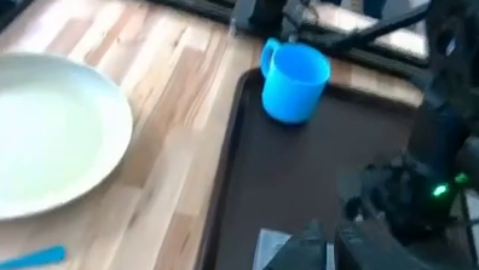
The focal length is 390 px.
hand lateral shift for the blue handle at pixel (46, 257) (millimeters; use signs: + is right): -275
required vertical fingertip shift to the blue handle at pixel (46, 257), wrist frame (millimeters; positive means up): -168
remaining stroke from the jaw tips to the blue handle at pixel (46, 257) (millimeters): 256
